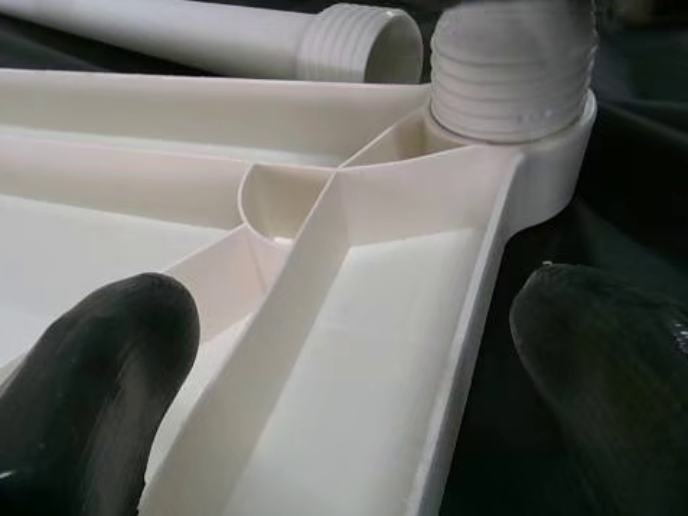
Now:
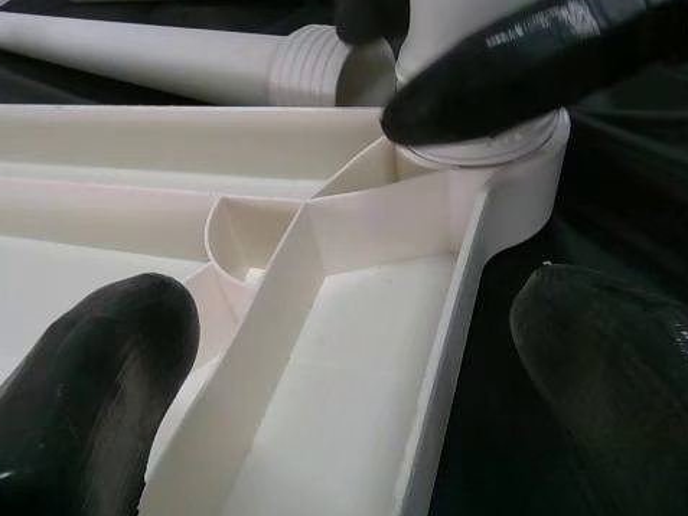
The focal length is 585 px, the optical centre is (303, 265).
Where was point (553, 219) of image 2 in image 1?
[575, 200]
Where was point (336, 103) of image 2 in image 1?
[365, 79]
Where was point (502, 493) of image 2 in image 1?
[522, 456]
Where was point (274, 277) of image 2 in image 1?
[303, 246]
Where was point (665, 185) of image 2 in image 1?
[687, 173]
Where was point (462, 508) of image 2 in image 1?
[482, 468]
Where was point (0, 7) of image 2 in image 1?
out of view
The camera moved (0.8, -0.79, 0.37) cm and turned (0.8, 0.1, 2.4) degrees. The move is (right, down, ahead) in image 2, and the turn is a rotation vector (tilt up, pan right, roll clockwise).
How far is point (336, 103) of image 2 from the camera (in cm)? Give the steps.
Match in image 1: (365, 79)
Lens distortion: small
Corrected for the turn = (365, 79) rotated by (-0.8, -0.1, -2.4) degrees = (356, 86)
Parallax in x = 356 - 336 = 20 px
Pixels from centre = 356 - 303 = 53 px
Depth = (focal length · move right - pixels from centre · move ahead) / parallax = (585 · 0.8 - 53 · 0.37) / 20 = (468 - 19.61) / 20 = 448.39 / 20 = 22.4 cm
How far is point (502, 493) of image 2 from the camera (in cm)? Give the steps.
Match in image 1: (522, 456)
Lens distortion: small
Corrected for the turn = (522, 456) rotated by (-0.8, -0.1, -2.4) degrees = (530, 456)
Parallax in y = 456 - 493 = -37 px
Pixels from centre = 456 - 265 = 191 px
Depth = (focal length · move down - pixels from centre · move ahead) / parallax = (585 · (-0.79) - 191 · 0.37) / (-37) = (-462.15 - 70.67) / (-37) = -532.82 / (-37) = 14.4 cm
